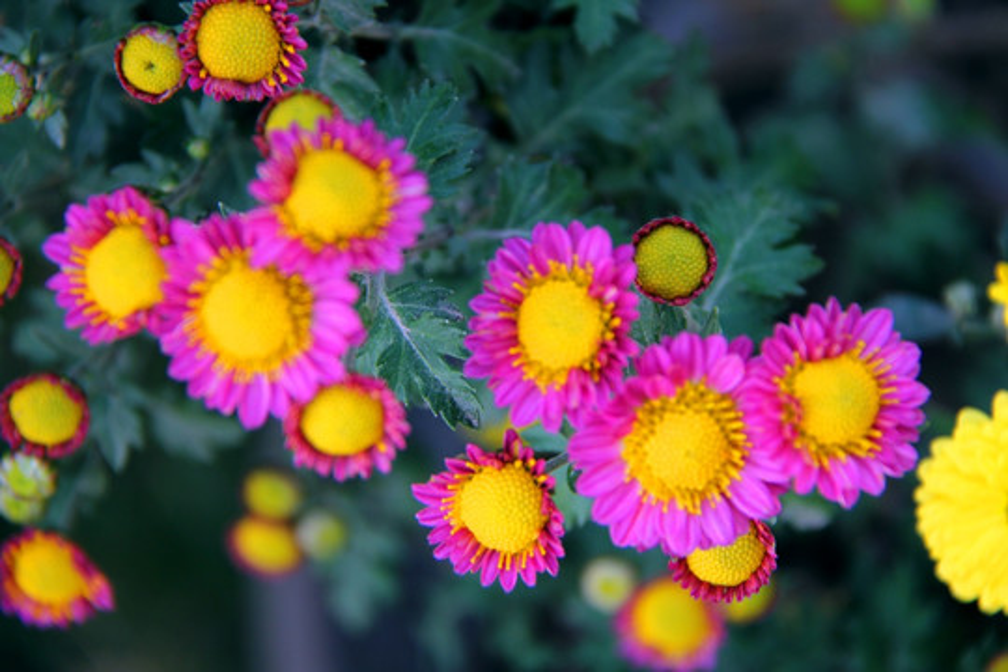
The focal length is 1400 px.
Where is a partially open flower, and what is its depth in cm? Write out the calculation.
Position in the image: (493, 516)
Edges: (447, 465), (555, 572)
Size in the image = sqrt((555 - 447)^2 + (572 - 465)^2) = 152 px
Real size ≈ 1.8 cm
Distance from the camera = focal length * real size / size in the image = 1400 * 1.8 / 152 = 16.6 cm
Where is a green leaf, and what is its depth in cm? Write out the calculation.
Position in the image: (588, 94)
Edges: (512, 122), (671, 62)
Size in the image = sqrt((671 - 512)^2 + (122 - 62)^2) = 170 px
Real size ≈ 2.7 cm
Distance from the camera = focal length * real size / size in the image = 1400 * 2.7 / 170 = 22.2 cm
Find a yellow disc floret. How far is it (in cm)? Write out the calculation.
Position in the image: (686, 447)
Edges: (643, 495), (730, 398)
Size in the image = sqrt((730 - 643)^2 + (495 - 398)^2) = 130 px
Real size ≈ 1.5 cm
Distance from the camera = focal length * real size / size in the image = 1400 * 1.5 / 130 = 16.2 cm
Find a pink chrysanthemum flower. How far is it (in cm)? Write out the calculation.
Position in the image: (676, 450)
Edges: (658, 544), (700, 336)
Size in the image = sqrt((700 - 658)^2 + (544 - 336)^2) = 212 px
Real size ≈ 2.5 cm
Distance from the camera = focal length * real size / size in the image = 1400 * 2.5 / 212 = 16.5 cm
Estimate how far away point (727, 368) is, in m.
0.16
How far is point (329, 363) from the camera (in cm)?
15.8
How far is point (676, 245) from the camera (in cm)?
16.7
